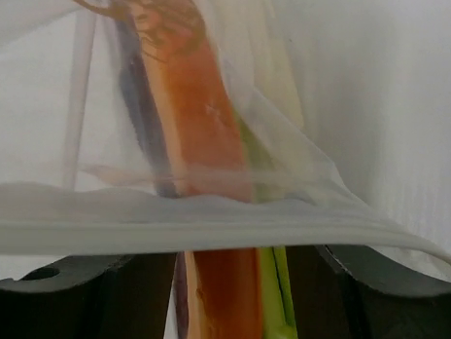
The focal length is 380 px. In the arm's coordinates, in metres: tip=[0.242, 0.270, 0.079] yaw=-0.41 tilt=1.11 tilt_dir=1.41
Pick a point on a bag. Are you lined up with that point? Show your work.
Bag: pixel (174, 102)
Going straight down, the gripper lands at: (285, 206)
Gap right in the image ≈ -0.023 m
Gap up in the image ≈ 0.041 m
Image right, in the arm's axes = (cos(yaw), sin(yaw)) = (cos(-0.41), sin(-0.41)) = (0.917, -0.399)
Image up, in the arm's axes = (-sin(yaw), cos(yaw)) = (0.399, 0.917)
Move = gap right · image right + gap up · image up = -0.023 · (0.917, -0.399) + 0.041 · (0.399, 0.917) = (-0.005, 0.047) m
Target = tip + move = (0.242, 0.270) + (-0.005, 0.047) = (0.237, 0.317) m
Distance to move = √((-0.005)² + 0.047²) = 0.047 m
Lined up (within 0.02 m)? 0.047 ≥ 0.02, so no
